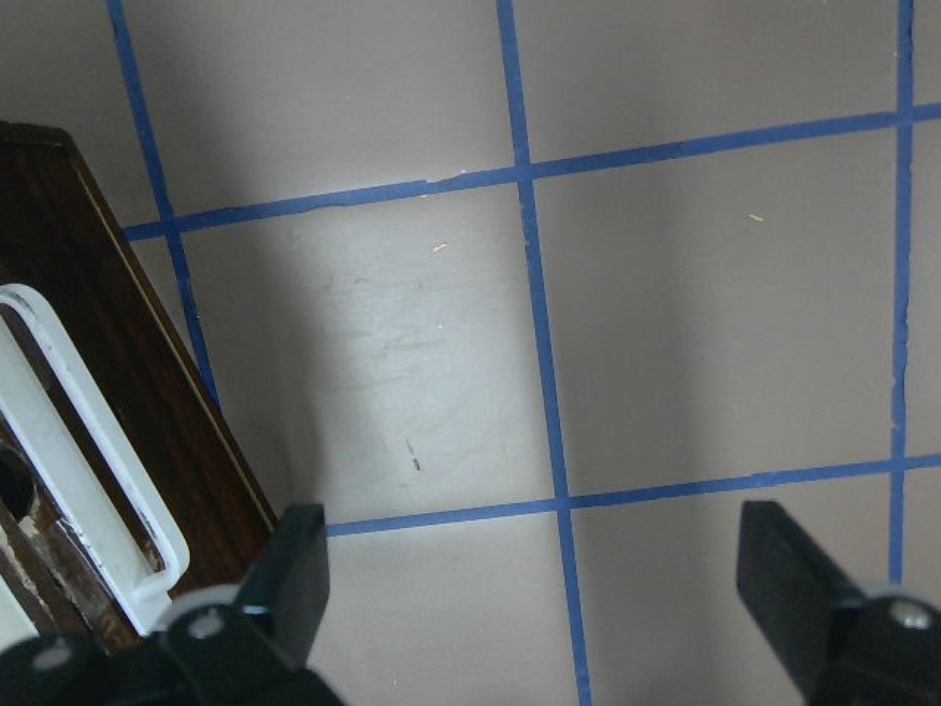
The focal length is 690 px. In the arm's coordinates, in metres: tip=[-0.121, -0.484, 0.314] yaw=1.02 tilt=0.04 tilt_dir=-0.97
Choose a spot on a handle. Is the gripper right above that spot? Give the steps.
Handle: pixel (138, 589)
Spot straight below the gripper: (516, 299)
Gap right in the picture ≈ -0.186 m
Gap up in the picture ≈ -0.113 m
Picture right, in the arm's axes = (cos(yaw), sin(yaw)) = (cos(1.02), sin(1.02)) = (0.523, 0.852)
Picture up, in the arm's axes = (-sin(yaw), cos(yaw)) = (-0.852, 0.523)
Move = gap right * picture right + gap up * picture up = -0.186 * (0.523, 0.852) + (-0.113) * (-0.852, 0.523) = (-0.001, -0.218) m
Target = tip + move = (-0.121, -0.484) + (-0.001, -0.218) = (-0.122, -0.702) m
Distance to move = sqrt((-0.001)^2 + (-0.218)^2) = 0.218 m
Lined up (within 0.02 m)? 0.218 >= 0.02, so no
